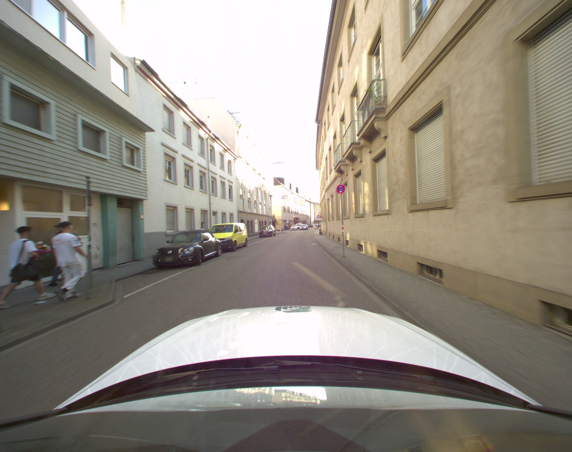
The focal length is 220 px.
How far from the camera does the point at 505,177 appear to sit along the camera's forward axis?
3.18 metres

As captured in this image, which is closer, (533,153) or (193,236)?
(533,153)

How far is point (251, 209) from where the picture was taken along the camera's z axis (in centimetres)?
3242

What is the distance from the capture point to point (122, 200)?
10556 mm

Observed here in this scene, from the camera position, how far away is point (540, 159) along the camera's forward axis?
2865 mm

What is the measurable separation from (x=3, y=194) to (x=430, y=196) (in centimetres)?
1337

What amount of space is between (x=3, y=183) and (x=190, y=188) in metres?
9.70

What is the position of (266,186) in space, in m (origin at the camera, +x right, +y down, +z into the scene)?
(-3.95, -7.81, 42.87)

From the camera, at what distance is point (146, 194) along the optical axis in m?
10.8

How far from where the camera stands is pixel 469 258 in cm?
394

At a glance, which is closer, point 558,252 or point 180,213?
point 558,252

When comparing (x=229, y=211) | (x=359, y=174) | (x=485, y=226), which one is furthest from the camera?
(x=229, y=211)

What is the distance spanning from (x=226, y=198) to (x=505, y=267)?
22261mm

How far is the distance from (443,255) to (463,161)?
1.93 m

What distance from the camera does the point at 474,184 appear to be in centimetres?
376

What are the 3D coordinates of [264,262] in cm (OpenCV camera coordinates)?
(-92, 150, 923)

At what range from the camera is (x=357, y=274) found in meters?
6.30

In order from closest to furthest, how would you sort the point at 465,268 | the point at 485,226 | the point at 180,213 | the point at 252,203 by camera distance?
the point at 485,226
the point at 465,268
the point at 180,213
the point at 252,203

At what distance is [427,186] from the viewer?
538 centimetres

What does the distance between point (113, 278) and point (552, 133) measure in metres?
10.6

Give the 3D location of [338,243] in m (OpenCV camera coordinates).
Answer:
(3.91, 1.25, 16.08)

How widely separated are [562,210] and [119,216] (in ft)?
42.7

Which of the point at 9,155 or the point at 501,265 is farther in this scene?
the point at 9,155
